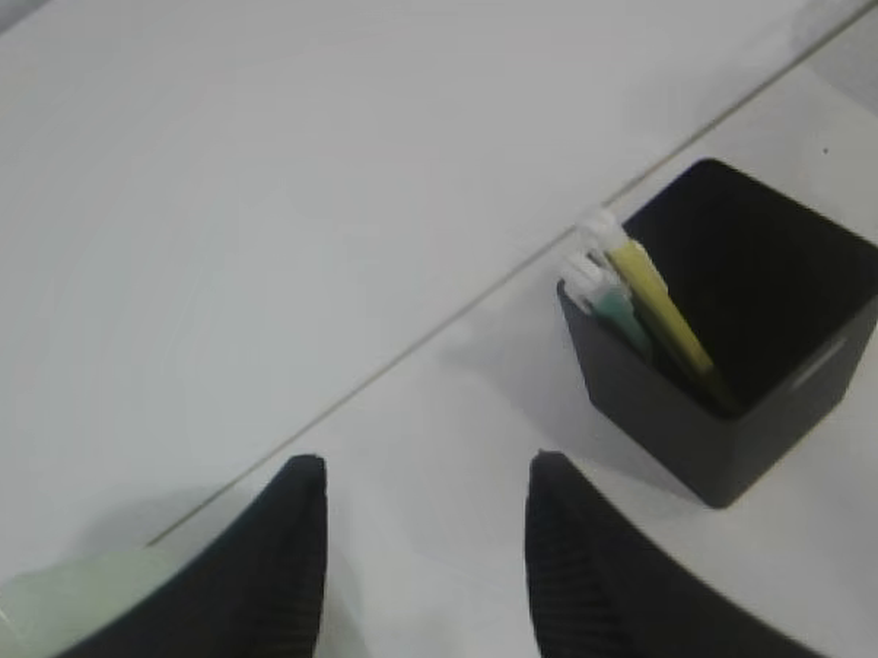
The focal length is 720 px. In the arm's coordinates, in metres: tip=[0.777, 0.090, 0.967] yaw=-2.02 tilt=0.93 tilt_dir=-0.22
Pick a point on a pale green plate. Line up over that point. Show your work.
Pale green plate: pixel (45, 628)
Spot straight below the gripper: (568, 643)
Offset right in the picture: about -0.213 m
Offset up in the picture: about 0.007 m
Picture right, in the arm's axes = (cos(yaw), sin(yaw)) = (cos(-2.02), sin(-2.02)) = (-0.434, -0.901)
Picture up, in the arm's axes = (-sin(yaw), cos(yaw)) = (0.901, -0.434)
Move = offset right * picture right + offset up * picture up = -0.213 * (-0.434, -0.901) + 0.007 * (0.901, -0.434) = (0.099, 0.189) m
New position = tip + move = (0.777, 0.090) + (0.099, 0.189) = (0.876, 0.279) m
Distance to move = sqrt(0.099^2 + 0.189^2) = 0.213 m
Already lined up (within 0.02 m)? 0.213 >= 0.02, so no
